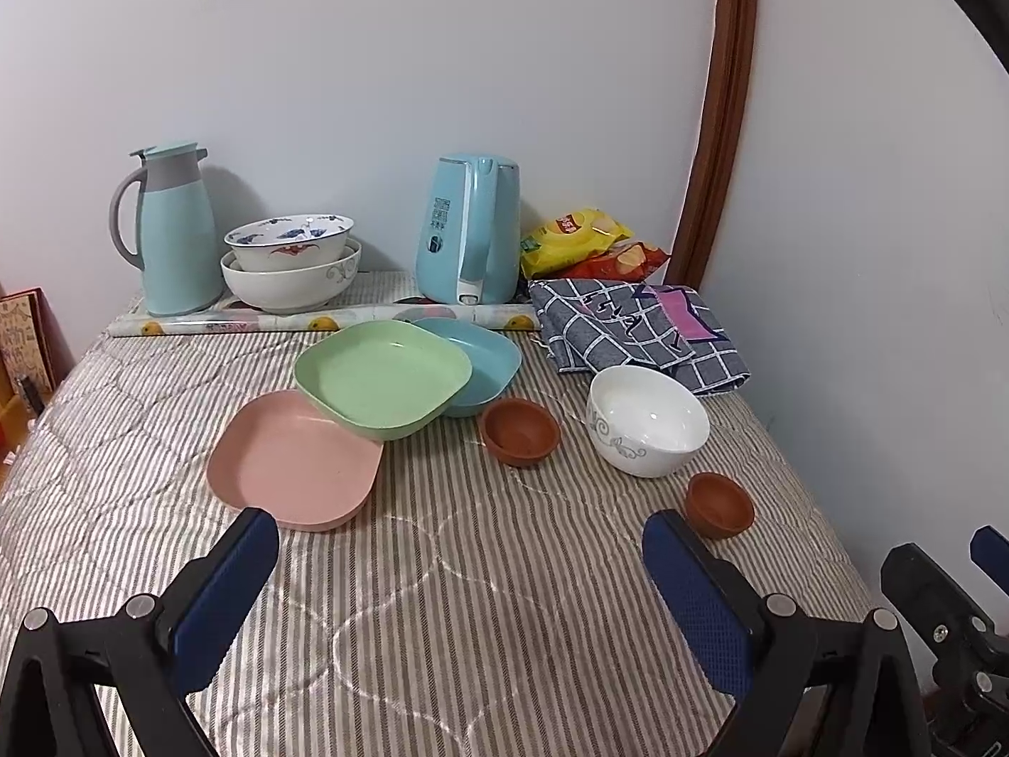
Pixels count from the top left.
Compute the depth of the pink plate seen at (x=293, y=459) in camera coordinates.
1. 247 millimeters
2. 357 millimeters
2
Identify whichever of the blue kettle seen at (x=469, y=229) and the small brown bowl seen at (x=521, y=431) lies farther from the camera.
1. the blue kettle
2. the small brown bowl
1
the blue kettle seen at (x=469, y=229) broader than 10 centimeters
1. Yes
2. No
1
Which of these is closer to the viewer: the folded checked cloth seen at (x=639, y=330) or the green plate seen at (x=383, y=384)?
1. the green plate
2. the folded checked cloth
1
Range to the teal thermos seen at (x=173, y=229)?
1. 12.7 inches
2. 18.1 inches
2
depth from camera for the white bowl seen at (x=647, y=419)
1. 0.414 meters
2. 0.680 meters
1
